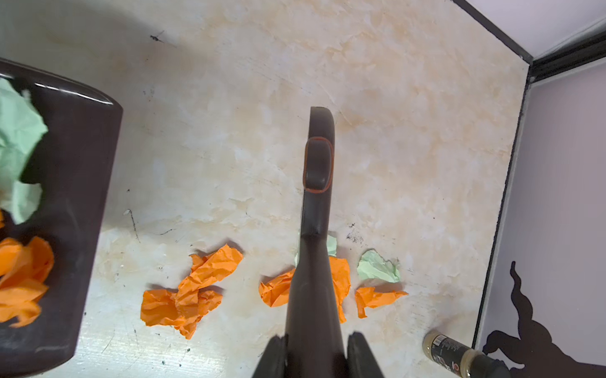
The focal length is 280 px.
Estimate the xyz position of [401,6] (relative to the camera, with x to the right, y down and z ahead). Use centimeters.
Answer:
(15.2, -26.4, 42.9)

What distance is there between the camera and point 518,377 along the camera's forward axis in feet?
1.423

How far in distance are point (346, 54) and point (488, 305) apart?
1.609 feet

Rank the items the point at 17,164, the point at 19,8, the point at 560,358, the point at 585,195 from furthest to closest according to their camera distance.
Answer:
1. the point at 585,195
2. the point at 560,358
3. the point at 19,8
4. the point at 17,164

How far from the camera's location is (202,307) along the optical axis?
309 millimetres

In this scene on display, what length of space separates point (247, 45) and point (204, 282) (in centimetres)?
26.6

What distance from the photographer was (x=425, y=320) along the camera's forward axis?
1.369 feet

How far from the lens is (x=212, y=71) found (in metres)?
0.337

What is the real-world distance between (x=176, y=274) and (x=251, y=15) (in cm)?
30.1

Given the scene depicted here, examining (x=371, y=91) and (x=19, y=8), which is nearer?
(x=19, y=8)

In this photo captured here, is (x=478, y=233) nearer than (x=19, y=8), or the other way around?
(x=19, y=8)

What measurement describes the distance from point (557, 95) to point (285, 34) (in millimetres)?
542

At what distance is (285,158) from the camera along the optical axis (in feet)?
1.183

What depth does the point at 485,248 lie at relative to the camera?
0.462m

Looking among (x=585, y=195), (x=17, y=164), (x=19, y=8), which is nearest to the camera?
(x=17, y=164)

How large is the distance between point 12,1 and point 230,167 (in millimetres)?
246

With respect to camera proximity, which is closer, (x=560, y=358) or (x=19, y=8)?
(x=19, y=8)

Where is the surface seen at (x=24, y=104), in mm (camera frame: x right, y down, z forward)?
(-151, -43, 161)

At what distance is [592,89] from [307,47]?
20.23 inches

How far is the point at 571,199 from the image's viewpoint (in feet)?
1.466

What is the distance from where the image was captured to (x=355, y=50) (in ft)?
1.312

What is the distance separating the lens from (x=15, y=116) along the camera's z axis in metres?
0.161

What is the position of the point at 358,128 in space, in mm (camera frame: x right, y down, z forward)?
(79, -80, 395)
